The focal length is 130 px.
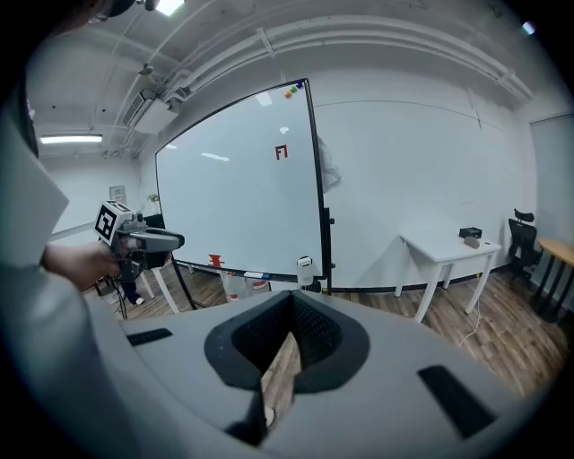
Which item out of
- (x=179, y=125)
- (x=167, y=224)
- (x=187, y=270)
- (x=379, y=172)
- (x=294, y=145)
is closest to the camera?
(x=294, y=145)

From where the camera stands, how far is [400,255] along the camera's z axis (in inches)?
50.48

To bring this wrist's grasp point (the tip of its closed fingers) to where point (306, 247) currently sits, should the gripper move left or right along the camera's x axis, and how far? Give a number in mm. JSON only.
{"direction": "right", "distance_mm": 82}

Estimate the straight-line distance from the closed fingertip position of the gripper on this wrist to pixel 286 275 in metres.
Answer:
0.575

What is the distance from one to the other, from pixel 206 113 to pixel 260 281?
2.635m

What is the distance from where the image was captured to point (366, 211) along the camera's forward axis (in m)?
1.299

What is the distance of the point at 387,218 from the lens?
125.1 centimetres

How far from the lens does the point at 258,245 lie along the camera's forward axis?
0.654 meters

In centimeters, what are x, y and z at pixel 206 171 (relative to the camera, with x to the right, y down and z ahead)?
(-45.1, -30.3, 64.3)

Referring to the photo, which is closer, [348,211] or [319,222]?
[319,222]

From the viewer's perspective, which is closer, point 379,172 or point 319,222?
point 319,222

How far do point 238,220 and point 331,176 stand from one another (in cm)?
48.1

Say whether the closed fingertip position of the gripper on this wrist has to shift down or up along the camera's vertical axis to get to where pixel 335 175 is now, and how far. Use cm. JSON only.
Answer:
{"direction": "up", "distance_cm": 26.4}

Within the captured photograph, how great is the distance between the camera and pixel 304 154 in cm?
49.9

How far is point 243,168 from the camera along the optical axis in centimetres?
58.1

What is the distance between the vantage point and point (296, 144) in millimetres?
497

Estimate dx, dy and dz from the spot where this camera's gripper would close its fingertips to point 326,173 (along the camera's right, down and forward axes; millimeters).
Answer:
(160, -271, 413)

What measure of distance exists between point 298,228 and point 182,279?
47.43 inches

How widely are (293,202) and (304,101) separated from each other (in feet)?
1.422

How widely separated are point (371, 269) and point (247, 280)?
1.512 metres

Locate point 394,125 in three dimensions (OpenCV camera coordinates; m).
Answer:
(1.086, -1.058, 0.991)

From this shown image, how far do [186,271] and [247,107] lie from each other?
3212 millimetres

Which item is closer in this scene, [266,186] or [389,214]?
[266,186]

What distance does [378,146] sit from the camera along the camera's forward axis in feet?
3.629

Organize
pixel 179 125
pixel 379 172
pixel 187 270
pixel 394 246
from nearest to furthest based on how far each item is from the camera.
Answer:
pixel 379 172, pixel 394 246, pixel 179 125, pixel 187 270

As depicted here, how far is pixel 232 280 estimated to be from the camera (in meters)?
1.440

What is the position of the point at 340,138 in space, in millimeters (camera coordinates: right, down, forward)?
(523, -908, 1197)
